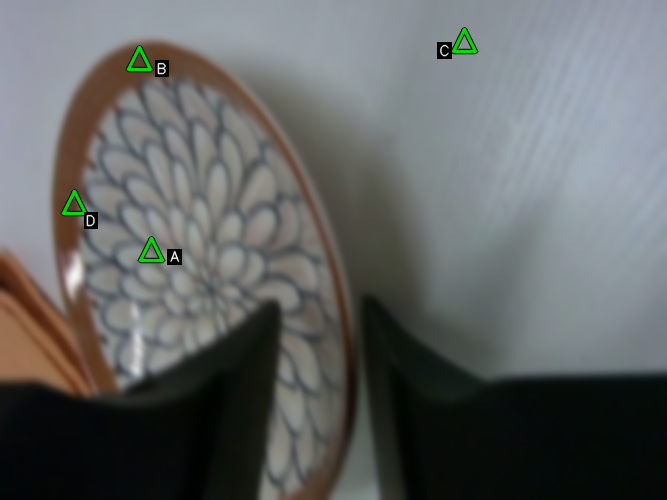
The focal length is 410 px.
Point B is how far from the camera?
0.152 m
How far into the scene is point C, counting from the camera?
0.117 m
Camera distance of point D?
0.216 m
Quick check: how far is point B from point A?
0.101 m
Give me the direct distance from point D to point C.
0.204 m
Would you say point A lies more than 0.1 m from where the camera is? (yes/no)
yes
